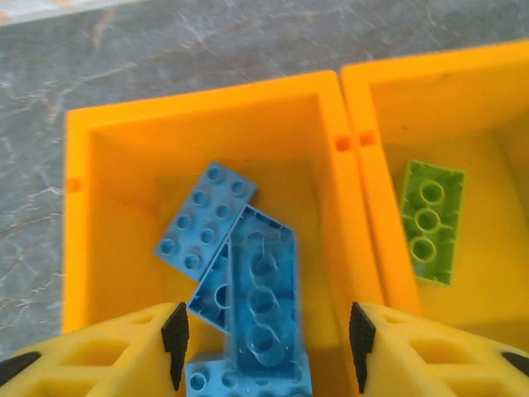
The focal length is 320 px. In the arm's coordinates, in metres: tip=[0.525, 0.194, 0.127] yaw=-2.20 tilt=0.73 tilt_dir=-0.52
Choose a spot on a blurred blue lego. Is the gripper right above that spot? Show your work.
Blurred blue lego: pixel (264, 289)
Spot straight below the gripper: (282, 305)
Offset right in the picture ~ -0.008 m
Offset up in the picture ~ 0.007 m
Picture right, in the arm's axes = (cos(yaw), sin(yaw)) = (cos(-2.20), sin(-2.20)) = (-0.589, -0.808)
Picture up, in the arm's axes = (-sin(yaw), cos(yaw)) = (0.808, -0.589)
Move = offset right * picture right + offset up * picture up = -0.008 * (-0.589, -0.808) + 0.007 * (0.808, -0.589) = (0.010, 0.002) m
Target = tip + move = (0.525, 0.194) + (0.010, 0.002) = (0.535, 0.196) m
Distance to move = sqrt(0.010**2 + 0.002**2) = 0.010 m
Lined up (within 0.02 m)? 0.010 < 0.02, so yes
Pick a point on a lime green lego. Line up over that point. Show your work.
Lime green lego: pixel (430, 219)
Spot straight below the gripper: (282, 305)
Offset right in the picture ~ 0.080 m
Offset up in the picture ~ 0.043 m
Picture right, in the arm's axes = (cos(yaw), sin(yaw)) = (cos(-2.20), sin(-2.20)) = (-0.589, -0.808)
Picture up, in the arm's axes = (-sin(yaw), cos(yaw)) = (0.808, -0.589)
Move = offset right * picture right + offset up * picture up = 0.080 * (-0.589, -0.808) + 0.043 * (0.808, -0.589) = (-0.012, -0.090) m
Target = tip + move = (0.525, 0.194) + (-0.012, -0.090) = (0.513, 0.104) m
Distance to move = sqrt((-0.012)**2 + (-0.090)**2) = 0.091 m
Lined up before moving (within 0.02 m)? 0.091 >= 0.02, so no
